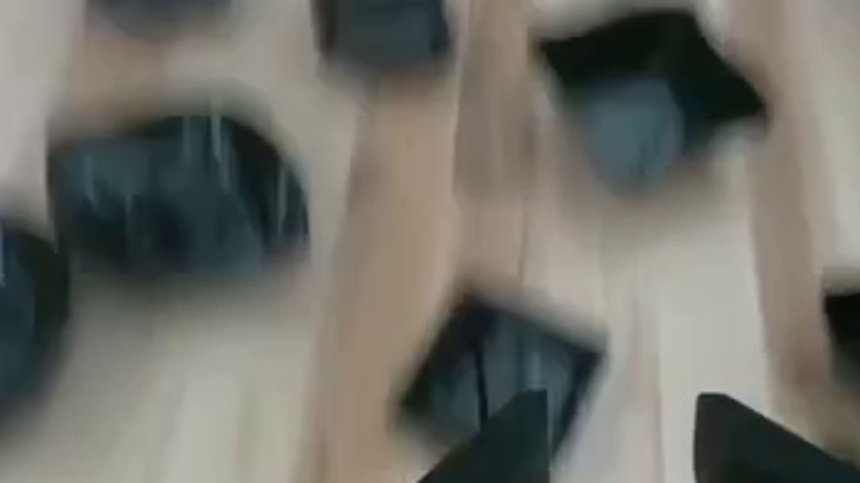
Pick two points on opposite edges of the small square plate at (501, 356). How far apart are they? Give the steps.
Real size ~ 5.9 cm
Edge pixels: (431, 347), (574, 413)
Apparent size = sqrt((574 - 431)**2 + (413 - 347)**2) = 157 px
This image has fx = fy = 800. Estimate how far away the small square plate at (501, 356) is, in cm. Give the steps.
Distance = focal length * real size / apparent size = 800 * 5.9 / 157 = 30.1 cm
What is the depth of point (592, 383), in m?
0.30
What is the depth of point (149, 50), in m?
0.36
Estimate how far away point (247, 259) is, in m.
0.31
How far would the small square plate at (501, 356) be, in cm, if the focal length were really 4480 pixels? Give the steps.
Distance = focal length * real size / apparent size = 4480 * 5.9 / 157 = 168.4 cm
